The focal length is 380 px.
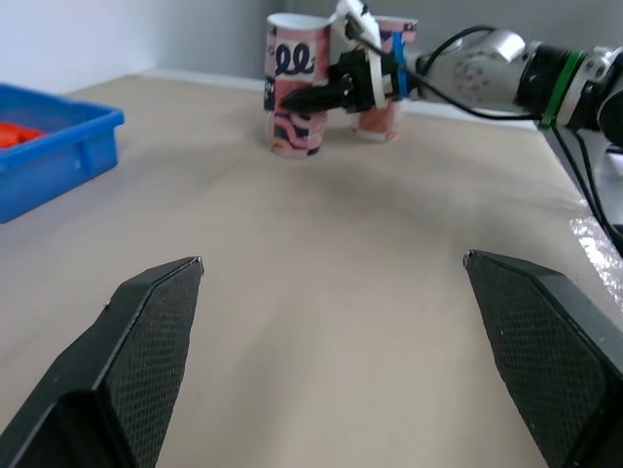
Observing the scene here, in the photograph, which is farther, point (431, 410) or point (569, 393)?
point (431, 410)

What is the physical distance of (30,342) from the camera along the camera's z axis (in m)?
0.21

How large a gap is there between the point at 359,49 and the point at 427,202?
17.0 cm

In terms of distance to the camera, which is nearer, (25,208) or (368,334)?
(368,334)

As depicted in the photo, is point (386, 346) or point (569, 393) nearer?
point (569, 393)

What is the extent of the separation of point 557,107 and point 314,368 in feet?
1.00

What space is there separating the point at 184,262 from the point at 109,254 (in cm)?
22.4

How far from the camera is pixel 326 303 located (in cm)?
25.3

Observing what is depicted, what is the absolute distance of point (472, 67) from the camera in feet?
1.16

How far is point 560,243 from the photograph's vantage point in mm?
333

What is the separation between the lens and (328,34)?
1.287ft

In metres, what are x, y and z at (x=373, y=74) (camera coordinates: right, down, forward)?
(0.063, -0.163, 0.387)

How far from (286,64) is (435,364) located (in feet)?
1.06

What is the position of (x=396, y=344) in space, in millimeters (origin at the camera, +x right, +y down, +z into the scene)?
(51, 65, 228)

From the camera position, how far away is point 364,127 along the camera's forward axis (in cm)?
50.8

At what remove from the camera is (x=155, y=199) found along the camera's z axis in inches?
14.02

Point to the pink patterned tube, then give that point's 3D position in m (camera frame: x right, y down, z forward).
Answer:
(293,50), at (-0.018, -0.189, 0.389)

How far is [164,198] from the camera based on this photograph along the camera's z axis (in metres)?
0.36
